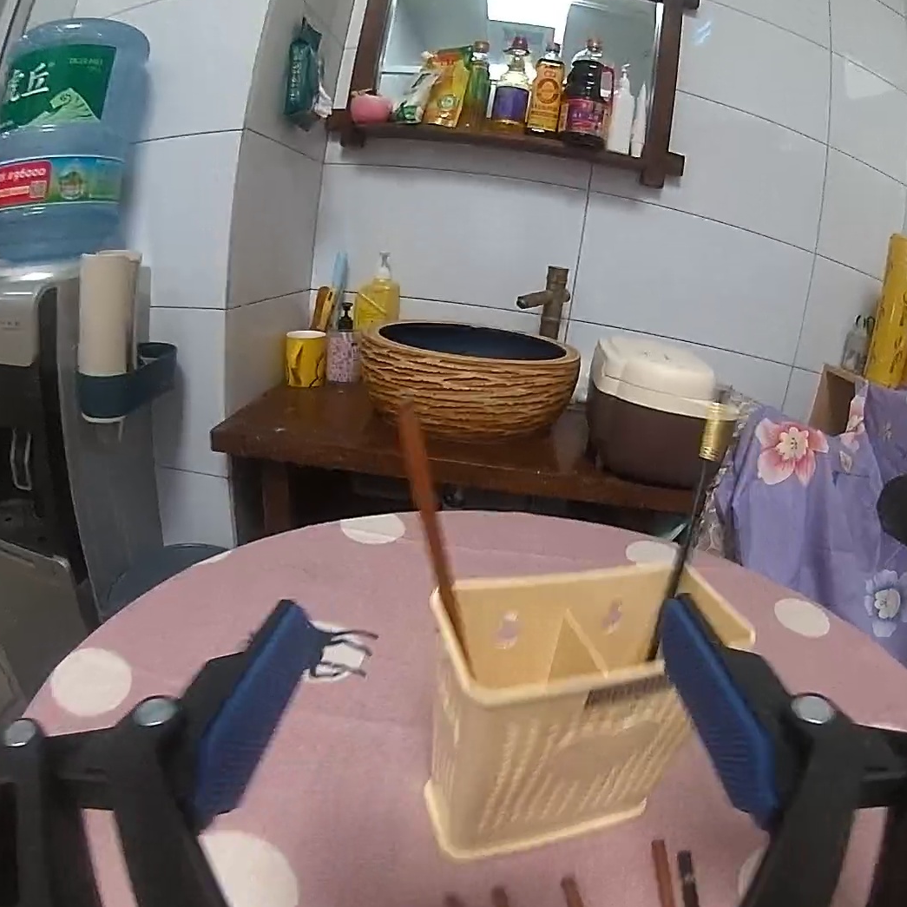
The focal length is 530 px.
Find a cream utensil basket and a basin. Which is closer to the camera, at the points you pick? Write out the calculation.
Cream utensil basket: at (558, 726), depth ≈ 19.5 cm
Basin: at (476, 381), depth ≈ 77.1 cm
Depths: 19.5 < 77.1
Closer to the camera: cream utensil basket
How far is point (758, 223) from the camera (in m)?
1.049
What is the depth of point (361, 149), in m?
1.020
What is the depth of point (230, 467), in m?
0.867
